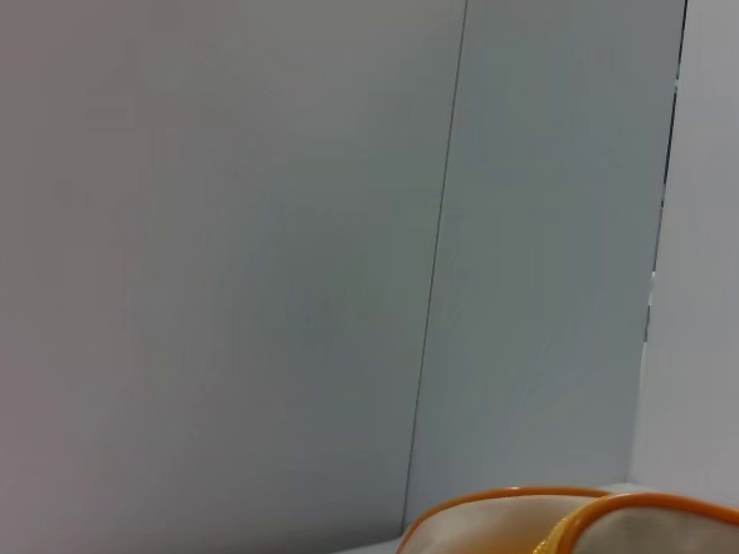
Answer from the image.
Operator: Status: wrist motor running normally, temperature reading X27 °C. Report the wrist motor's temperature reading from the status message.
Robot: The wrist motor's temperature reading is X27 °C.
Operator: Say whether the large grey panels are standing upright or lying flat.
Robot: The large grey panels are standing upright.
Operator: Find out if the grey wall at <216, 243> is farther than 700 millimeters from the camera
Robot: No
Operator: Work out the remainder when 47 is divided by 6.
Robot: The remainder when 47 is divided by 6 is 5.
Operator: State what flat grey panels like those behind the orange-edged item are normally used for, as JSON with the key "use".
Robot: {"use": "enclosing or dividing a space"}
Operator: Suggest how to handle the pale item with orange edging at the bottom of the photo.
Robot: Grip it gently, without crushing it.
